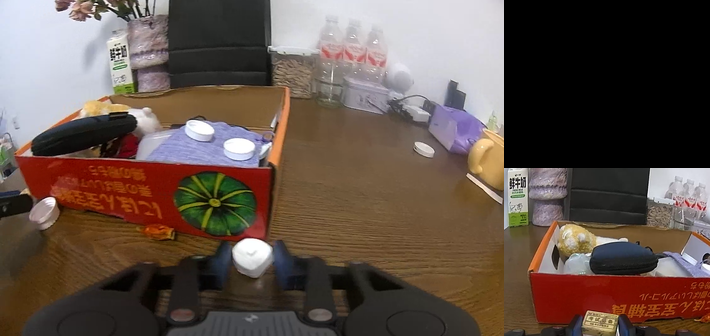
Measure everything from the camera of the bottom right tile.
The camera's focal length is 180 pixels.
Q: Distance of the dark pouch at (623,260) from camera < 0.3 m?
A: yes
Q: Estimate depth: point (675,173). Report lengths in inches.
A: 27.2
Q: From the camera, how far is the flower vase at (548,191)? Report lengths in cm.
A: 55.0
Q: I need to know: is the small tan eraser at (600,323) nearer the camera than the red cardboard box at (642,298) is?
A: yes
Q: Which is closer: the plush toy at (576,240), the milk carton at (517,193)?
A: plush toy
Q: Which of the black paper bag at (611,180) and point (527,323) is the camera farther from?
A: black paper bag at (611,180)
